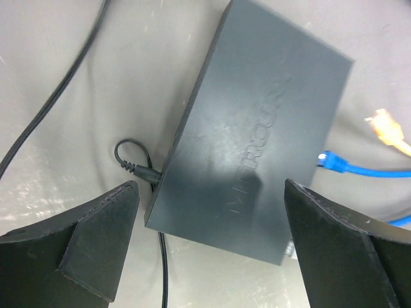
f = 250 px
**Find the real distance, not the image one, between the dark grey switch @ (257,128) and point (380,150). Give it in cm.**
13.8

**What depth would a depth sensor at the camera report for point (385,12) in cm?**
21.7

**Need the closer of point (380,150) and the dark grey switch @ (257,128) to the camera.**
dark grey switch @ (257,128)

